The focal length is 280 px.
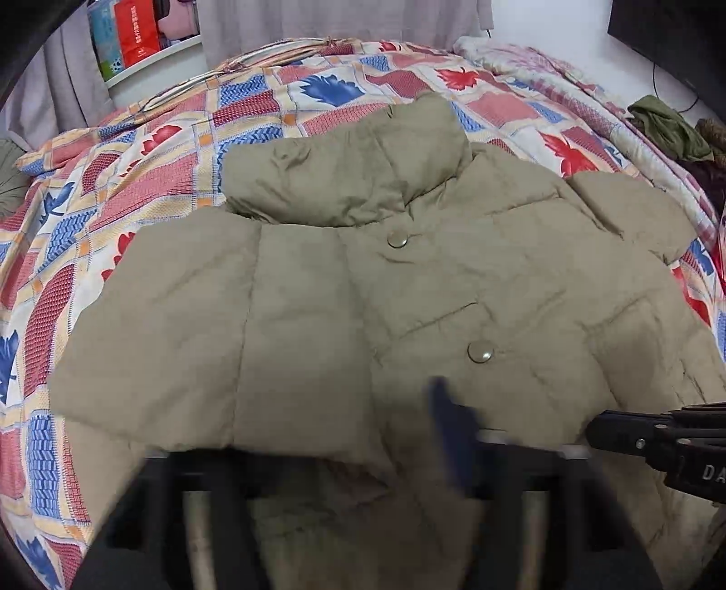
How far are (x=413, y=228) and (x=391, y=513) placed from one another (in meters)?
0.184

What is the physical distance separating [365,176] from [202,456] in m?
0.206

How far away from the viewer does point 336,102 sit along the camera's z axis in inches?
13.26

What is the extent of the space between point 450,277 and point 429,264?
17mm

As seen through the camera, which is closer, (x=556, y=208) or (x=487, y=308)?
(x=487, y=308)

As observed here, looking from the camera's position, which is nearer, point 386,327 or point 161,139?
point 386,327

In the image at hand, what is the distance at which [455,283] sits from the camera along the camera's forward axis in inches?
6.91

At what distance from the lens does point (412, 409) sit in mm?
133

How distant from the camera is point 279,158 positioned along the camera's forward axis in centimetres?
18.5

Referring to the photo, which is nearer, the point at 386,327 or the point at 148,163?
the point at 386,327

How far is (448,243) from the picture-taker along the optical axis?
0.194 meters

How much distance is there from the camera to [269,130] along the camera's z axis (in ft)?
0.977

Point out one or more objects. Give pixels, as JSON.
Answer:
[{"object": "bed", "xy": [136, 182]}]

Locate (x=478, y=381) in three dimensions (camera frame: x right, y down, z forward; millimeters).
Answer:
(61, 38, 139)

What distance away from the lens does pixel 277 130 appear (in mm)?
305

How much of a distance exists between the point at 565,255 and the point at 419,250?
0.401 feet

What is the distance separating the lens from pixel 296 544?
0.290 feet

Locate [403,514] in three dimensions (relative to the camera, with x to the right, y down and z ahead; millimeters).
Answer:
(17, 92, 101)
